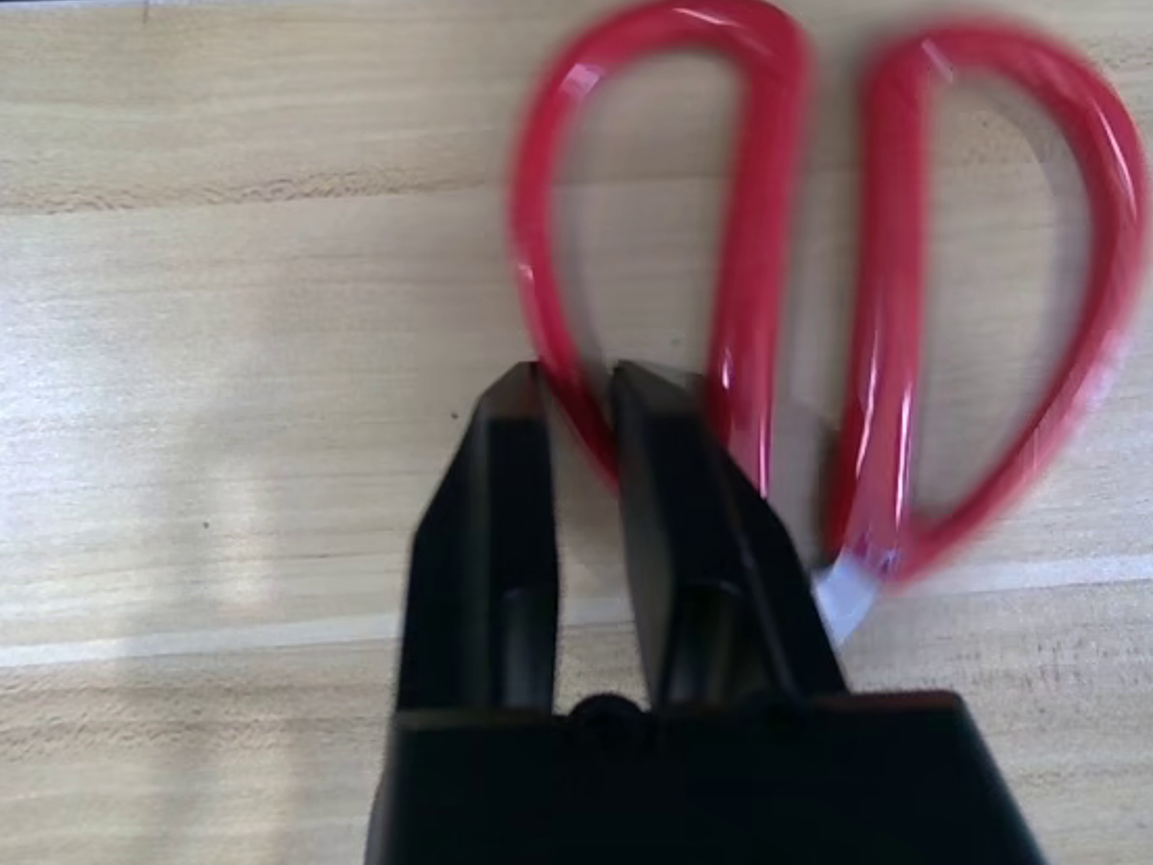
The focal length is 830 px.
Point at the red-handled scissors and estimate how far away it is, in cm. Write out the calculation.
Pixel: (882, 542)
Opposite edges: (971, 535), (1020, 28)
Size in pixels = √((1020 - 971)² + (535 - 28)²) = 509 px
Physical size ≈ 8.9 cm
Depth = focal length × physical size / size in pixels = 830 × 8.9 / 509 = 14.5 cm
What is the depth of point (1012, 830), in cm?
6.0
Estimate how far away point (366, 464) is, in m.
0.147
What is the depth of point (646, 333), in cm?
14.6
